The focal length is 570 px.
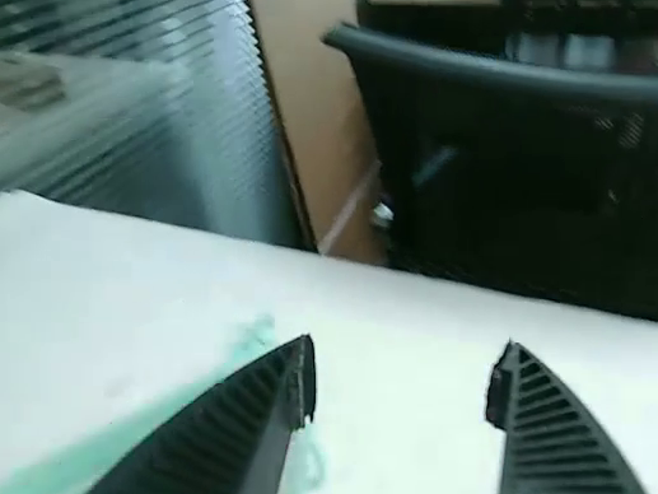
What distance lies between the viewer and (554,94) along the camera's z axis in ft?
1.388

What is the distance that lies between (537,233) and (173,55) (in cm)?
67.6

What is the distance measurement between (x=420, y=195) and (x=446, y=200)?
3.6 cm

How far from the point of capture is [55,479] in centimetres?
39.4

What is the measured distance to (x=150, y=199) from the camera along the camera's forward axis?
0.989m

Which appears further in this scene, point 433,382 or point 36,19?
point 36,19

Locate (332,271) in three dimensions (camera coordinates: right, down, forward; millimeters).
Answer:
(4, 23, 539)

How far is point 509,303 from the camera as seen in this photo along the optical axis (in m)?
0.480

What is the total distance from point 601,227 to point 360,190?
35.99 inches

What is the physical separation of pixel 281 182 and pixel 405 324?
813mm

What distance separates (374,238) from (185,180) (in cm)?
63.3

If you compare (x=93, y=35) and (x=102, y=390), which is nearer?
(x=102, y=390)

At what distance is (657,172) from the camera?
483mm

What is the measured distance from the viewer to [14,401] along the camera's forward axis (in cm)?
45.4

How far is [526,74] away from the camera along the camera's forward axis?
0.426 meters

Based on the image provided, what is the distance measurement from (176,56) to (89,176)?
0.842 ft

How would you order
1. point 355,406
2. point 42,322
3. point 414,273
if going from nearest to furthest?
point 355,406, point 42,322, point 414,273

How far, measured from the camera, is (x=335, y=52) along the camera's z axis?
1.295m

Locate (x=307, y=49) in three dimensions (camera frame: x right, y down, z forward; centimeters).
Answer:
(-4.4, -40.3, 118.3)

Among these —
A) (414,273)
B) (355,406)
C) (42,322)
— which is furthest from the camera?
(414,273)

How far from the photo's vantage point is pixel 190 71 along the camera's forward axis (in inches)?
39.85

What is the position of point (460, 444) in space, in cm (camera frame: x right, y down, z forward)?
(8.8, 13.3, 37.9)
